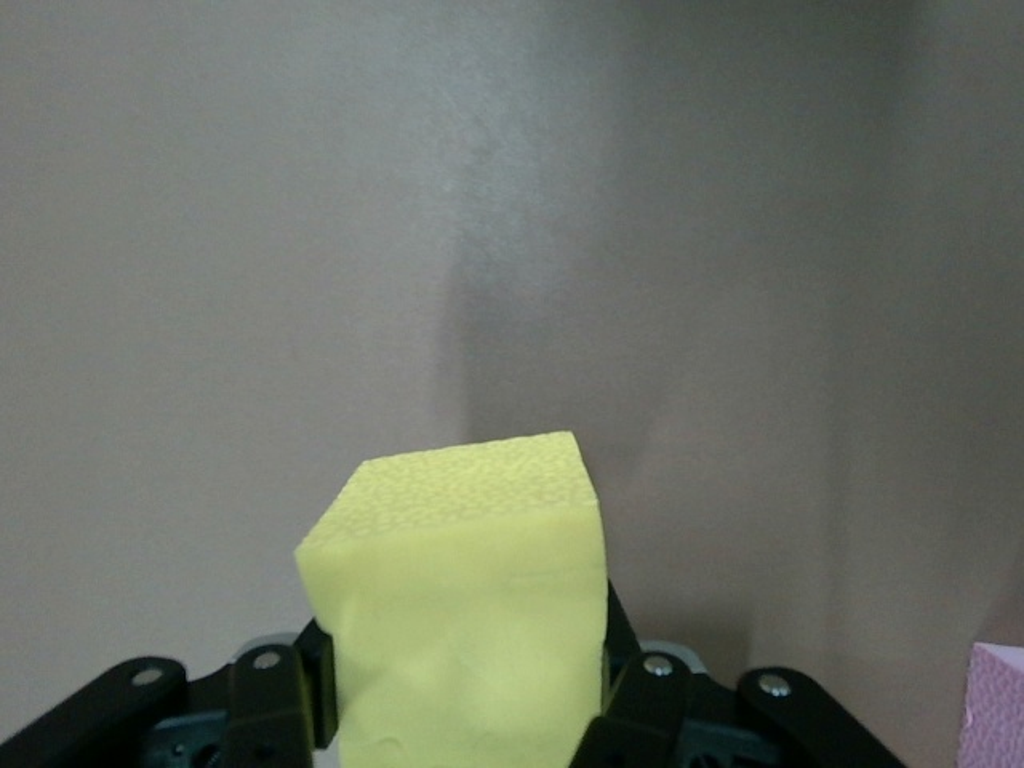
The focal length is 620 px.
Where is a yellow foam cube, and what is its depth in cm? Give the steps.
Location: (453, 572)
Endpoints: (329, 632), (605, 593)
Size in pixels = √((605 − 329)² + (632 − 593)²) = 279 px
True size ≈ 5.4 cm
Depth = focal length × true size / size in pixels = 620 × 5.4 / 279 = 12.0 cm
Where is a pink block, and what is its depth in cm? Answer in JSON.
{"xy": [994, 712], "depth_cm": 21.7}
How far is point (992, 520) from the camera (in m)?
0.227
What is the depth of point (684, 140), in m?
0.229
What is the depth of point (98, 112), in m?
0.237
